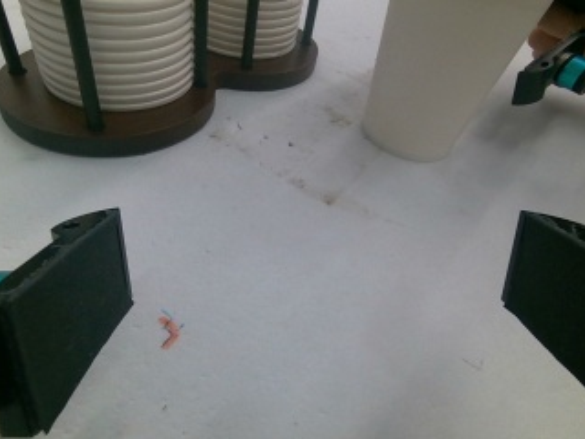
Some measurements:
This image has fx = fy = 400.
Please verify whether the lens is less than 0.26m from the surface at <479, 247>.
Yes
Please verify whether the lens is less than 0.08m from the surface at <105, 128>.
No
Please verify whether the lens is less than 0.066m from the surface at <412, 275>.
No
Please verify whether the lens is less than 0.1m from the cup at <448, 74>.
No
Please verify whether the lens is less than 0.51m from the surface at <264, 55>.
Yes
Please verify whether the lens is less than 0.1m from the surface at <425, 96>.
No
